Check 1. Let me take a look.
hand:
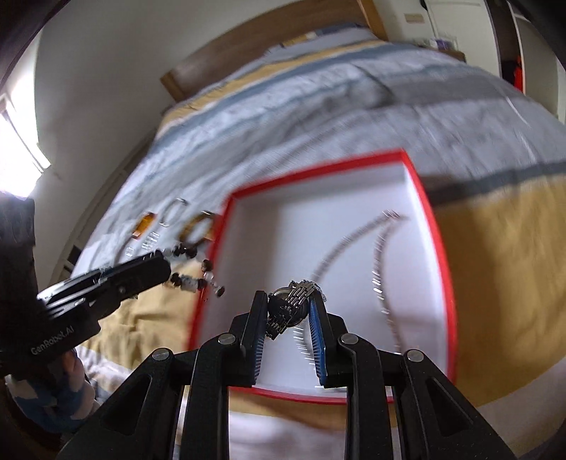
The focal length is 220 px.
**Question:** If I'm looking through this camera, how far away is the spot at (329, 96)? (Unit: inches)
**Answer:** 16.0

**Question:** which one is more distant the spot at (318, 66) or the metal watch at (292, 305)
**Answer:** spot at (318, 66)

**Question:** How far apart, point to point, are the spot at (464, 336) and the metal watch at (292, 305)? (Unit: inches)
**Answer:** 5.0

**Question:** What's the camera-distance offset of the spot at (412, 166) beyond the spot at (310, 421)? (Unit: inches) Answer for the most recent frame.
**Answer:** 1.9

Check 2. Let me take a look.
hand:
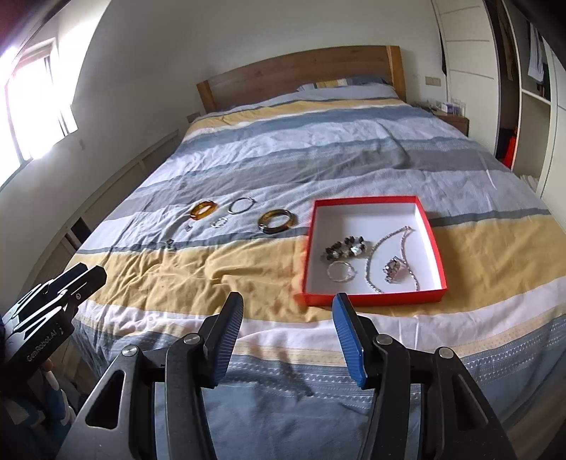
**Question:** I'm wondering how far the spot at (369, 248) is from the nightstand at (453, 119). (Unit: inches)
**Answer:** 69.6

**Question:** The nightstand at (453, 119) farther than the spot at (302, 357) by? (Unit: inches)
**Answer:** 37.0

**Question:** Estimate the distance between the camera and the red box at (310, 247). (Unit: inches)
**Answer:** 13.8

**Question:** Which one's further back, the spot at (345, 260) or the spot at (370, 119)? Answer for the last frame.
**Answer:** spot at (370, 119)

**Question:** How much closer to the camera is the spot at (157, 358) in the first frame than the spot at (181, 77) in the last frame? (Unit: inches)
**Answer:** 57.5

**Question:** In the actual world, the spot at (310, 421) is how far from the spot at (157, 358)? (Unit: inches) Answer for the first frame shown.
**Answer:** 4.5

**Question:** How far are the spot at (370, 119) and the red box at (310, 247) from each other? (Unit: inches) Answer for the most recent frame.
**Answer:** 35.1

